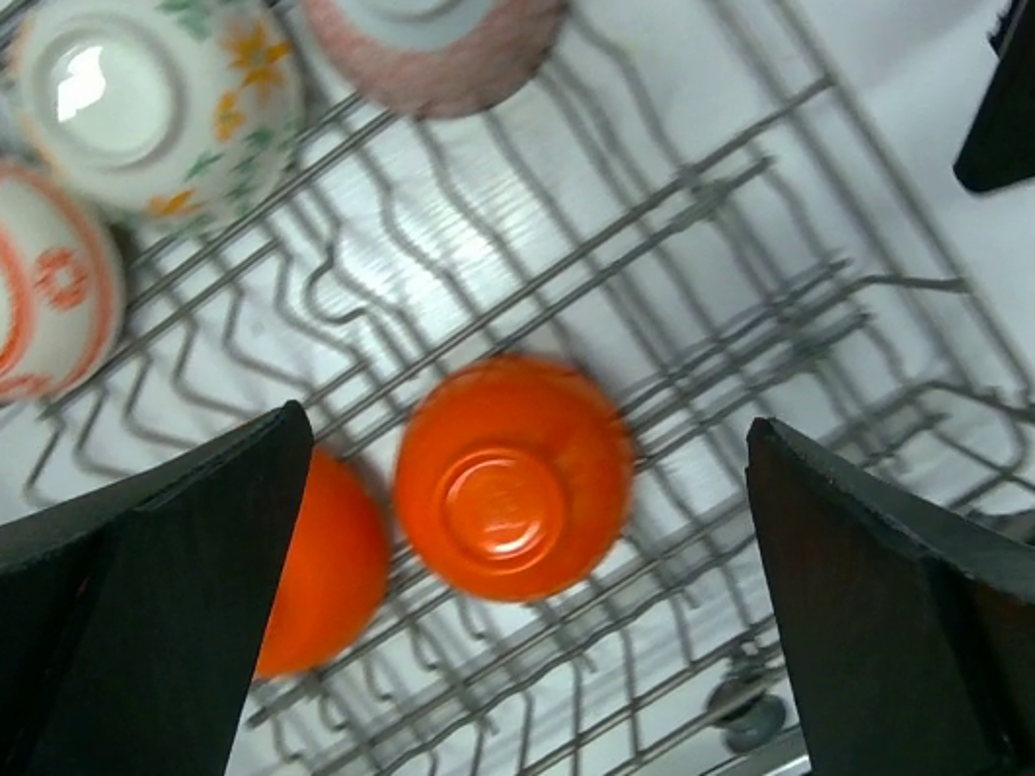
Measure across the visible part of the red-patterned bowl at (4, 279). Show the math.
Actual span ~ 10.1 cm
Edges: (30, 168), (30, 398)
Apparent span = 398 - 168 = 230 px
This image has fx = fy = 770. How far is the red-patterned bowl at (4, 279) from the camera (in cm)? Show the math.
Distance = focal length * actual span / apparent span = 770 * 10.1 / 230 = 33.8 cm
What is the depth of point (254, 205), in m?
0.349
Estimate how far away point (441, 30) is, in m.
0.290
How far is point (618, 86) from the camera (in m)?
0.344
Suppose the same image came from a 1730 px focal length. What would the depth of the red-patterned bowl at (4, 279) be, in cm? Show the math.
Distance = focal length * actual span / apparent span = 1730 * 10.1 / 230 = 76.0 cm
